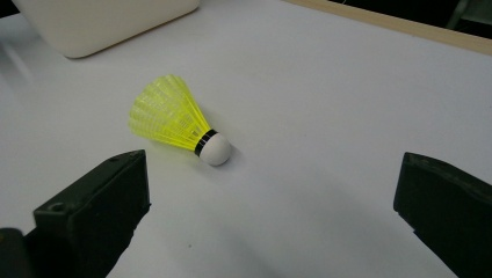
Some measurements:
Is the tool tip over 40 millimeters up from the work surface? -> yes
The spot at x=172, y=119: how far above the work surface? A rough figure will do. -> 35 millimeters
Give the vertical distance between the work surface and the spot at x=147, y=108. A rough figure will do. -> 45 millimeters
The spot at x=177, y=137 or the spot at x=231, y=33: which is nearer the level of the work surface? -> the spot at x=231, y=33
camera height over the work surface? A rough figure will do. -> 170 millimeters
